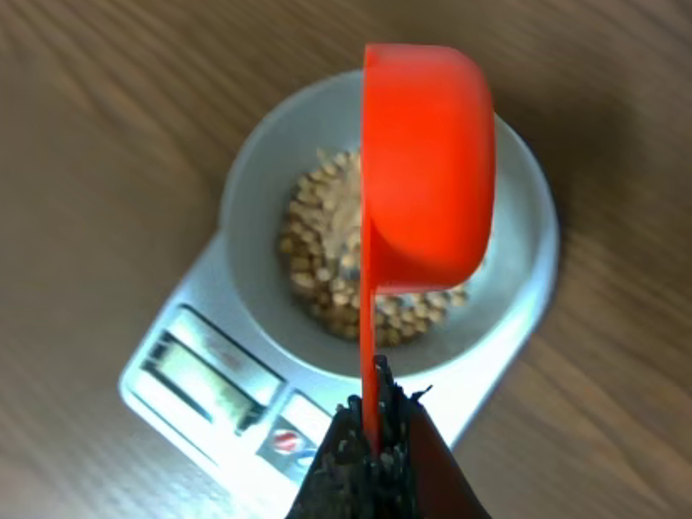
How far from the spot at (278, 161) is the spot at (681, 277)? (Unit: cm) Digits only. 19.9
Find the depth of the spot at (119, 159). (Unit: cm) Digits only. 31.8
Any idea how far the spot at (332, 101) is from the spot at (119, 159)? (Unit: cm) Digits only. 16.1
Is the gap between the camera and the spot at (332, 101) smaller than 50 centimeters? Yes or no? yes
